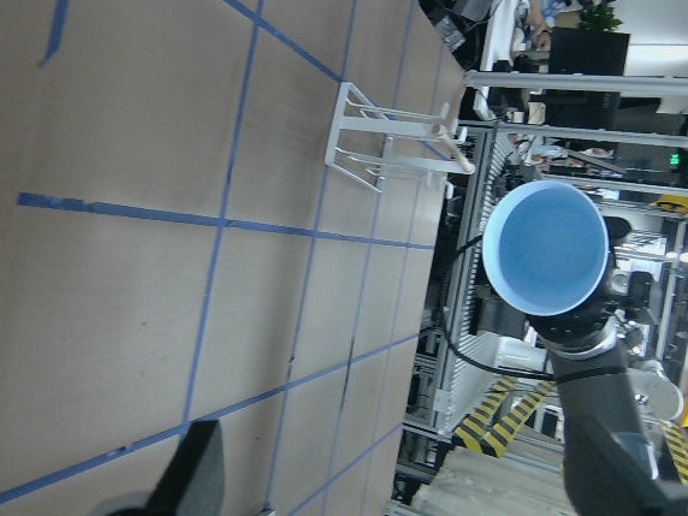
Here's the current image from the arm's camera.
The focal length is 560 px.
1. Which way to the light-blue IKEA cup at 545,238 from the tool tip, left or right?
right
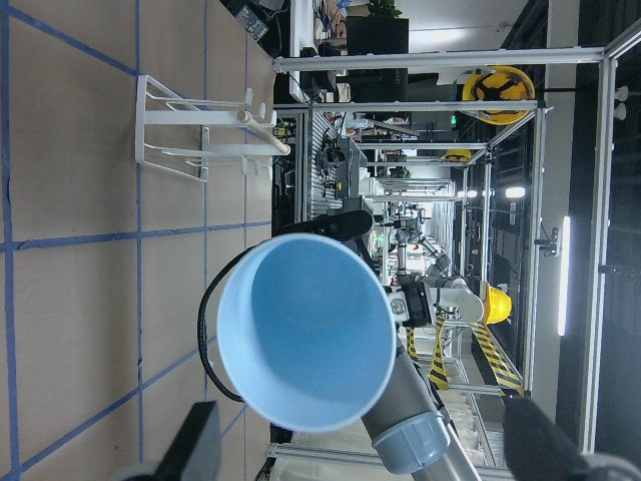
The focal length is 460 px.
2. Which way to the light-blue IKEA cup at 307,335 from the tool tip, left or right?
left
